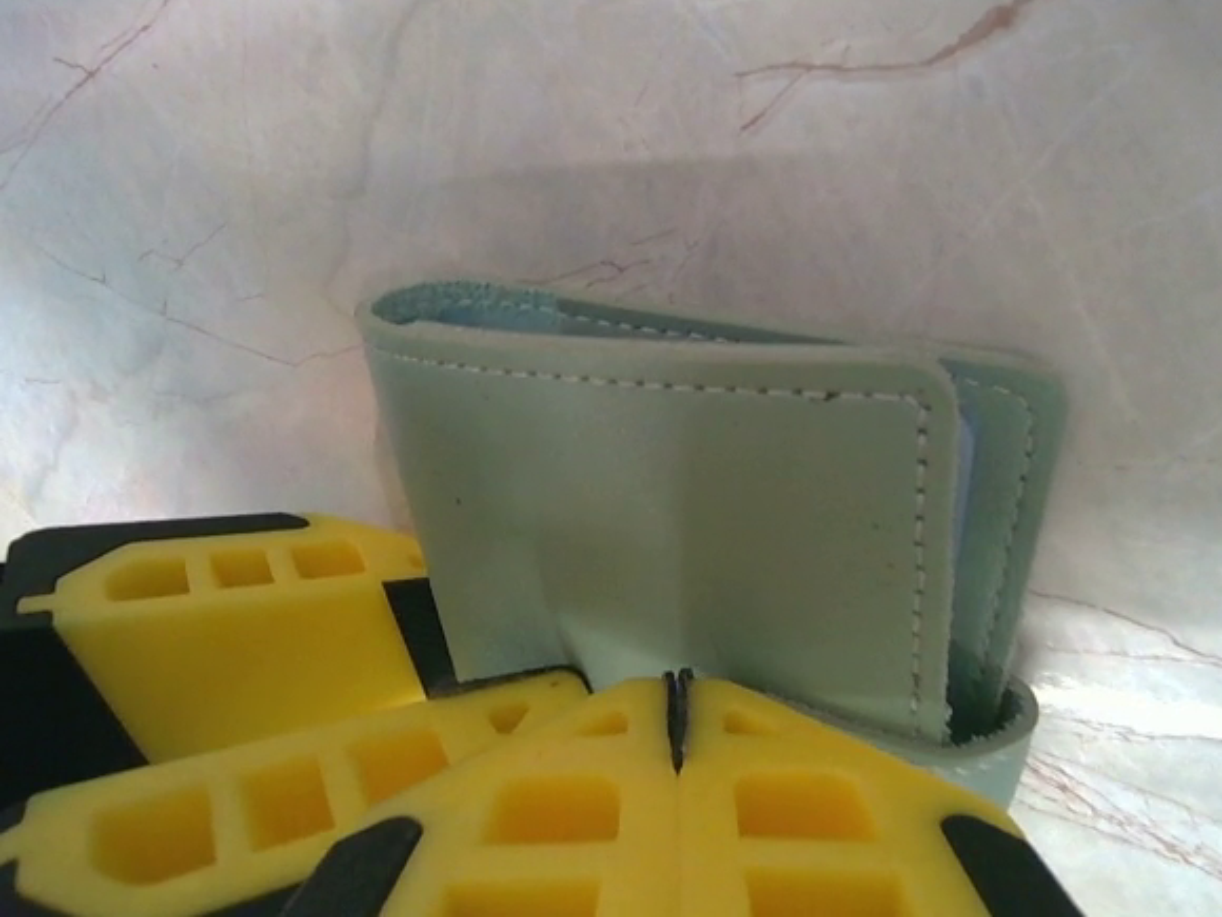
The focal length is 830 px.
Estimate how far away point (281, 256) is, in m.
0.12
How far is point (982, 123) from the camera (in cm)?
7.4
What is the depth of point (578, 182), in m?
0.10
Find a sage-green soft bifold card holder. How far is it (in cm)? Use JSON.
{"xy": [793, 515], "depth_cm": 8.2}
